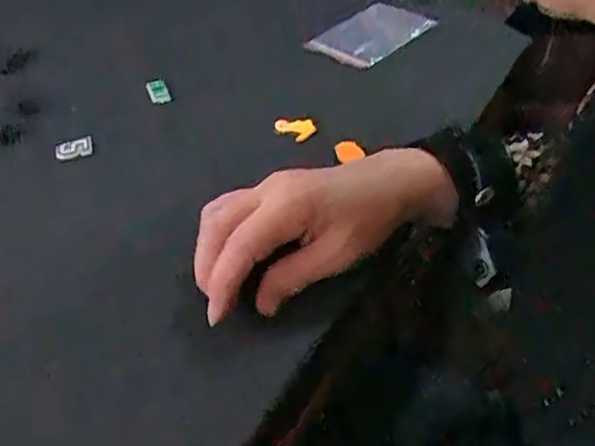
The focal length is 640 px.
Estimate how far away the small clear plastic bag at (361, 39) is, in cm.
57.6
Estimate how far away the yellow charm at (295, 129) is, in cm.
47.2
